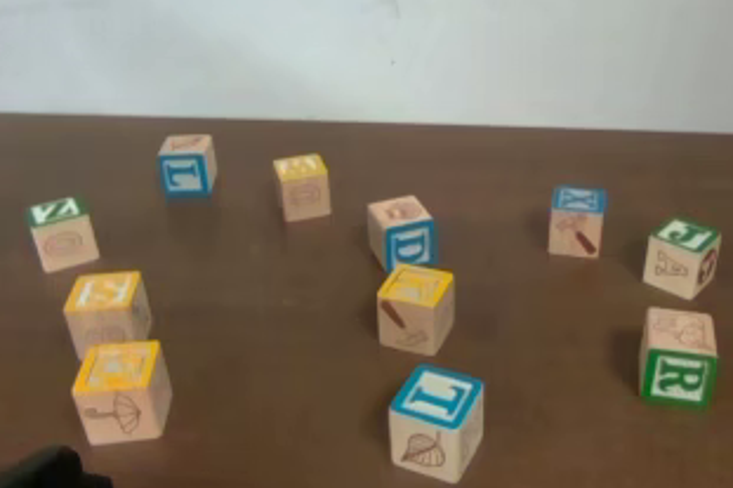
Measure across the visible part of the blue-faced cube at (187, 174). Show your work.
True span ≈ 4.2 cm
Opposite edges: (187, 135), (187, 196)
Apparent span = 196 − 135 = 61 px
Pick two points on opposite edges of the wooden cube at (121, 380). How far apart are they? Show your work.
True span ≈ 4.0 cm
Opposite edges: (117, 345), (128, 439)
Apparent span = √((128 − 117)² + (439 − 345)²) = 95 px
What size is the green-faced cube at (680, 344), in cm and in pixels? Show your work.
True span ≈ 4.2 cm
Opposite edges: (673, 403), (685, 312)
Apparent span = √((685 − 673)² + (403 − 312)²) = 92 px
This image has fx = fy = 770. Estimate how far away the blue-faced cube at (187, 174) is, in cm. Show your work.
Distance = focal length × true span ÷ apparent span = 770 × 4.2 ÷ 61 = 53.0 cm
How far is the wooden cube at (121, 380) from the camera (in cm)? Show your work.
Distance = focal length × true span ÷ apparent span = 770 × 4.0 ÷ 95 = 32.4 cm
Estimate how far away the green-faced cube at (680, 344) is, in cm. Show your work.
Distance = focal length × true span ÷ apparent span = 770 × 4.2 ÷ 92 = 35.2 cm
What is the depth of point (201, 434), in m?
0.33
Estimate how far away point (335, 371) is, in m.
0.37
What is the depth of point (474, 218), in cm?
50.2
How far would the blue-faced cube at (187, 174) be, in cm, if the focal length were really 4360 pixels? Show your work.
Distance = focal length × true span ÷ apparent span = 4360 × 4.2 ÷ 61 = 300.2 cm
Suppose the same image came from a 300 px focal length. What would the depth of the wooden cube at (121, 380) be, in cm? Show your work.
Distance = focal length × true span ÷ apparent span = 300 × 4.0 ÷ 95 = 12.6 cm
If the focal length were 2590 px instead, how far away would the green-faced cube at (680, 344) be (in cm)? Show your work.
Distance = focal length × true span ÷ apparent span = 2590 × 4.2 ÷ 92 = 118.2 cm
